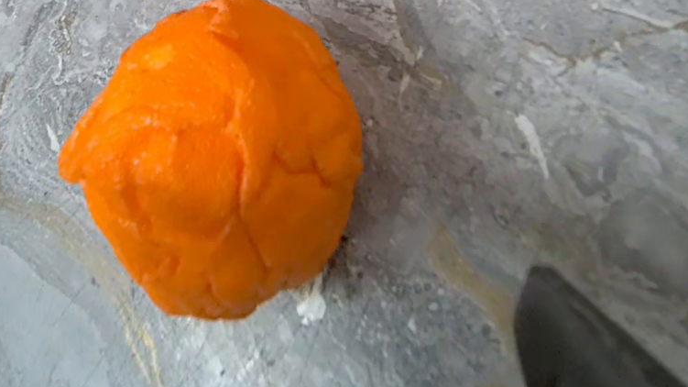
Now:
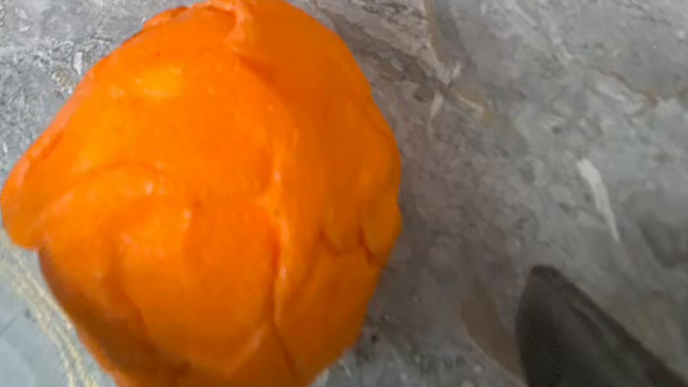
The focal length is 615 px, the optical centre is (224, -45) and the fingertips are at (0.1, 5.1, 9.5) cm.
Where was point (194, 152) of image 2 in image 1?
[179, 97]
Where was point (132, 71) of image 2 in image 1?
[142, 51]
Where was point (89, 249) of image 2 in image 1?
[111, 170]
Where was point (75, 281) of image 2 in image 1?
[105, 197]
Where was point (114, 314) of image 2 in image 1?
[132, 219]
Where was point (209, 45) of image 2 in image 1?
[193, 28]
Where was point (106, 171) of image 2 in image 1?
[121, 115]
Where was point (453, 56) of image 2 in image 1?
[416, 42]
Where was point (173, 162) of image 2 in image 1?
[164, 104]
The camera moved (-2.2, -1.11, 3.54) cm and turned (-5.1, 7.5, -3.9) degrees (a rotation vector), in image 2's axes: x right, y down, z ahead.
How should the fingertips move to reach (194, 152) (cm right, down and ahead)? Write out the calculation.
In image 1: (179, 97)
Lens distortion: small
With the camera's turn undone = (179, 97) rotated by (5.1, -7.5, 3.9) degrees = (90, 36)
Disparity in y = 36 - 152 = -116 px
Pixels from centre = 36 - (-45) = 81 px
Depth = (focal length × move down - pixels from centre × move ahead) / disparity = (615 × (-1.11) - 81 × 3.54) / (-116) = (-682.65 - 286.74) / (-116) = -969.39 / (-116) = 8.4 cm
Right of the camera ≈ -0.4 cm
Down from the camera ≈ 2.5 cm
Offset = (right, down, depth) - fingertips = (-0.4, 2.5, 8.4) - (0.1, 5.1, 9.5) = (-0.5, -2.6, -1.1) cm
Between the fingers? no
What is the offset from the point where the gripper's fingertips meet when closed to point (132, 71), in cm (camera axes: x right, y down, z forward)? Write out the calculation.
In image 1: (142, 51)
Lens distortion: small
With the camera's turn undone = (142, 51) rotated by (5.1, -7.5, 3.9) degrees = (55, -11)
Disparity in y = -11 - 71 = -82 px
Pixels from centre = -11 - (-45) = 34 px
Depth = (focal length × move down - pixels from centre × move ahead) / disparity = (615 × (-1.11) - 34 × 3.54) / (-82) = (-682.65 - 120.36) / (-82) = -803.01 / (-82) = 9.8 cm
Right of the camera ≈ -1.5 cm
Down from the camera ≈ 1.7 cm
Offset = (right, down, depth) - fingertips = (-1.5, 1.7, 9.8) - (0.1, 5.1, 9.5) = (-1.6, -3.4, 0.3) cm
Between the fingers? no
